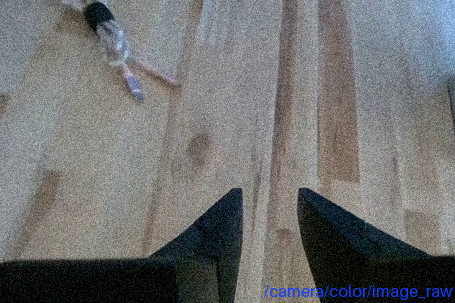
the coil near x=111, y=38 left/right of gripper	left
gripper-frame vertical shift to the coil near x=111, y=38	up 6.5 cm
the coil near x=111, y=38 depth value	23.9 cm
